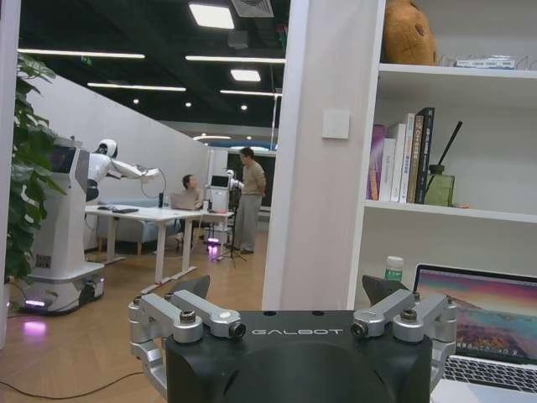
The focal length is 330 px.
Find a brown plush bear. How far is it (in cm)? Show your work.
Position in the image: (409, 39)
Edge pixels: (383, 32), (431, 32)
Size in the image = 431 - 383 = 48 px
Real size ≈ 12.2 cm
Distance = focal length × real size / size in the image = 330 × 12.2 / 48 = 83.9 cm
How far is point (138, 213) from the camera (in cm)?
347.1
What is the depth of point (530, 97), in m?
0.90
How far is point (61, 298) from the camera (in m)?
2.44
